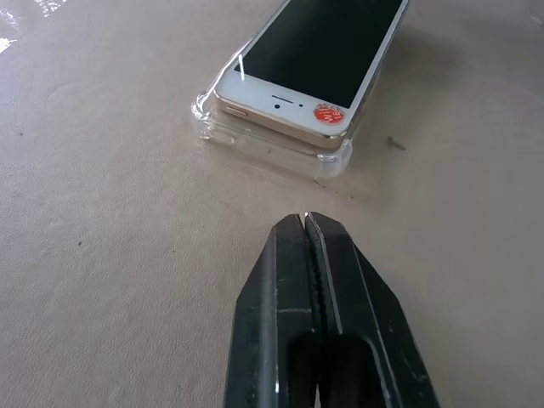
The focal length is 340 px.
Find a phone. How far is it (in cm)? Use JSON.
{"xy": [301, 80], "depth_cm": 13.0}
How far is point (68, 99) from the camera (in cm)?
14.7
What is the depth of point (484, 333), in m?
0.103
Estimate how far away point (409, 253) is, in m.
0.123
